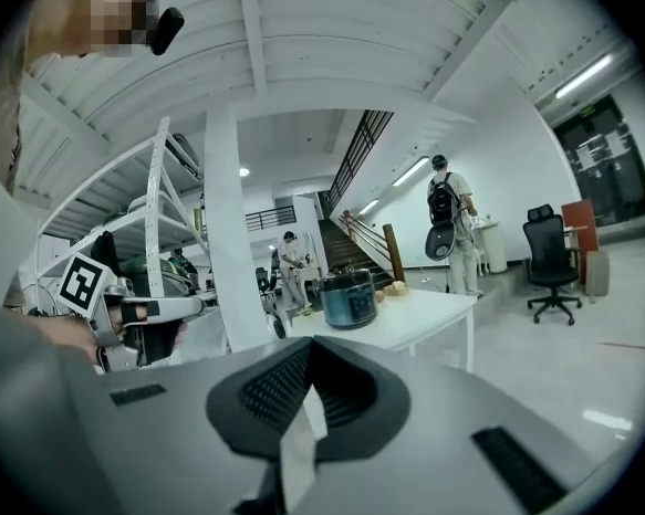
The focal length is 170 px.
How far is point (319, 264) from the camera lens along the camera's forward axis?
3.322 meters

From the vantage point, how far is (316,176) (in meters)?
7.046

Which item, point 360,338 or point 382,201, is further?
point 382,201

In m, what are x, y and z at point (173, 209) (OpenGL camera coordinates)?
(-0.907, 0.290, -0.772)

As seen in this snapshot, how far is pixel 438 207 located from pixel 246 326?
6.869 feet

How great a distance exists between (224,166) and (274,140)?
18.714 ft

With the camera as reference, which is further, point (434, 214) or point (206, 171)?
point (434, 214)

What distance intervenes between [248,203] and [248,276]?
6.869 meters

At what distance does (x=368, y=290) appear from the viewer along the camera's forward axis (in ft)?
2.197

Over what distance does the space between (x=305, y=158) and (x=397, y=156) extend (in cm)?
497.2

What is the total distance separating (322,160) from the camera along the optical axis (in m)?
6.906

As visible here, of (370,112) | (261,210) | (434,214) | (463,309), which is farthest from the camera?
(261,210)

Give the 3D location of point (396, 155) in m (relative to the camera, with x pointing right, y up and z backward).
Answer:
(1.534, 2.062, -2.929)

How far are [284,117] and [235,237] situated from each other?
5493mm

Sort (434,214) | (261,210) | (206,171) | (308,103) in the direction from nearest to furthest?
(206,171) → (308,103) → (434,214) → (261,210)

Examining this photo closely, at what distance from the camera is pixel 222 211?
0.974 meters

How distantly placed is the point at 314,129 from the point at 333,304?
6648 millimetres

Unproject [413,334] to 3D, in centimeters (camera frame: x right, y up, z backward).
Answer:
(31.8, -26.8, -52.0)

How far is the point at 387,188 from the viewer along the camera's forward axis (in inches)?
187.02

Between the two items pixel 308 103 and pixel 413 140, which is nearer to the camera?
pixel 308 103

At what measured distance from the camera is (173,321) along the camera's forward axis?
0.161 meters

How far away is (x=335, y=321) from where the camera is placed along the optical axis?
27.03 inches

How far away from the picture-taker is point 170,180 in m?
0.854
